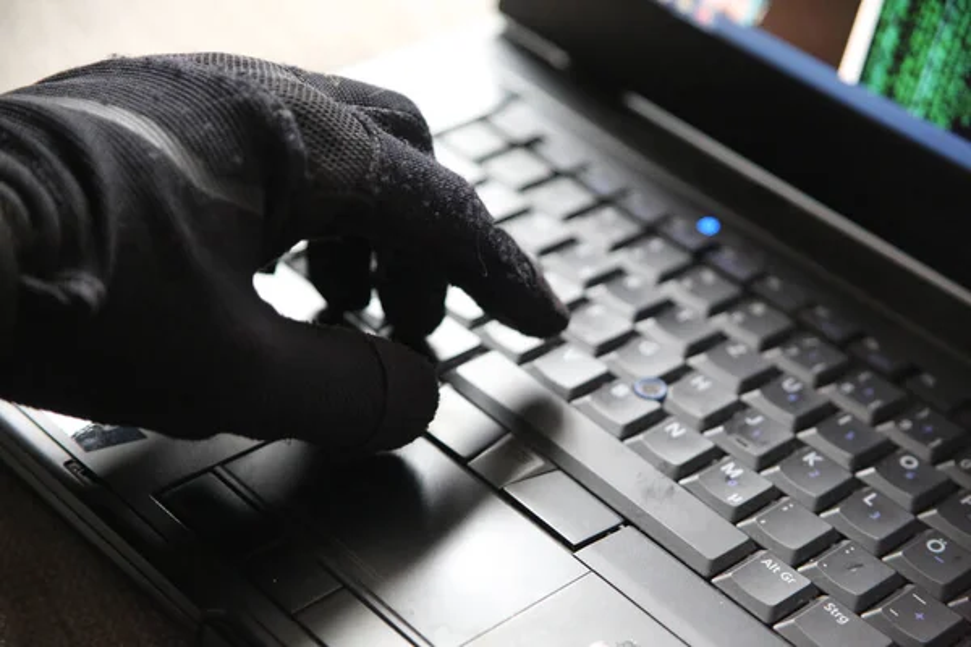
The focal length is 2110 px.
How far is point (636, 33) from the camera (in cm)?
61.1
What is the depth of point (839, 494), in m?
0.505
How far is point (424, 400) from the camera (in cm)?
49.2
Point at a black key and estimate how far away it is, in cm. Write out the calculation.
Pixel: (604, 465)
Endpoints: (465, 364), (733, 562)
Size in the image = sqrt((733 - 465)^2 + (562 - 364)^2) = 333 px
Real size ≈ 8.0 cm
Distance from the camera = focal length * real size / size in the image = 2110 * 8.0 / 333 = 50.7 cm
